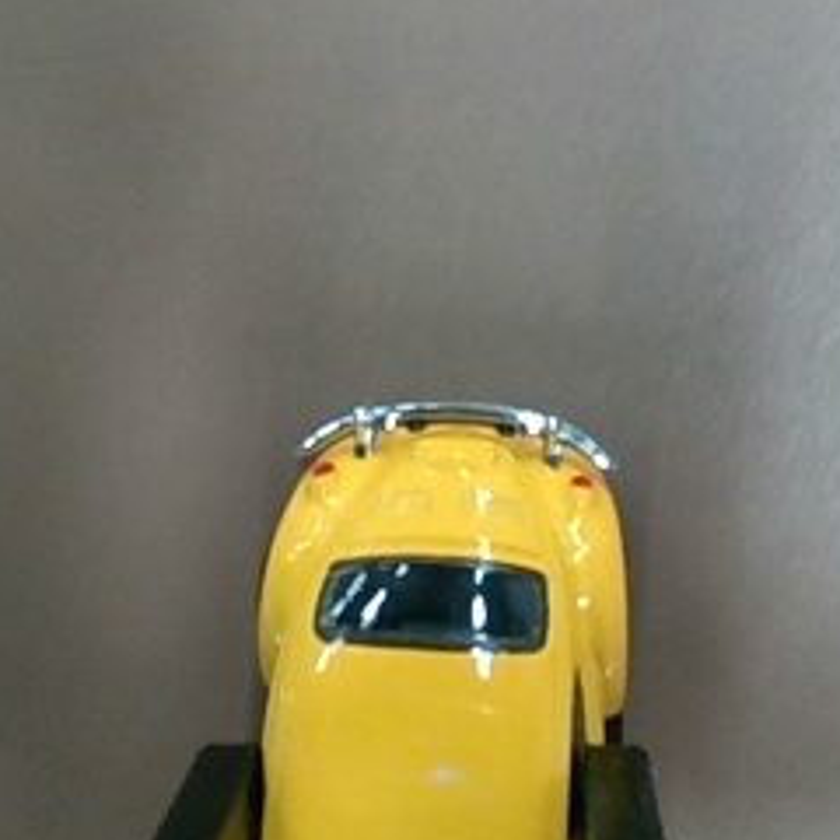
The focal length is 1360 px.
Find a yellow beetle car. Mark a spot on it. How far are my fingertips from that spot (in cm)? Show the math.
Where the fingertips would meet: at (419, 822), depth ≈ 16.4 cm
Yellow beetle car: at (442, 593), depth ≈ 14.9 cm
Ahead = object depth - fingertip depth = 14.9 - 16.4 = -1.5 cm
Right of the fingertips ≈ 0.4 cm
Down from the fingertips ≈ -3.1 cm
Total distance = sqrt(ahead^2 + right^2 + down^2) = sqrt((-1.5)^2 + 0.4^2 + (-3.1)^2) = 3.5 cm
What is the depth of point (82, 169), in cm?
19.0
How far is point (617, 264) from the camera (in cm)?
18.1
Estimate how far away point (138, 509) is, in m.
0.18
